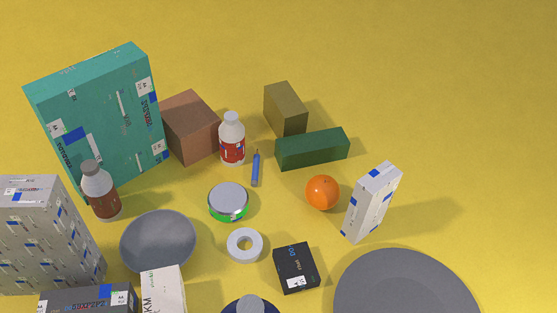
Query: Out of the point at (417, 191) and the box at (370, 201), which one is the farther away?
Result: the point at (417, 191)
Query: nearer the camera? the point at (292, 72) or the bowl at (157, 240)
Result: the bowl at (157, 240)
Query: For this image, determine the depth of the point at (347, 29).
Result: 1.358 m
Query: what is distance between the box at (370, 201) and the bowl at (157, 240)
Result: 0.417 m
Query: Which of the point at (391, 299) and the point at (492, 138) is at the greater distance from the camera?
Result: the point at (492, 138)
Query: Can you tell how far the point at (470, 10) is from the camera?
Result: 1.476 m
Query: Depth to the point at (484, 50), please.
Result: 1.325 m
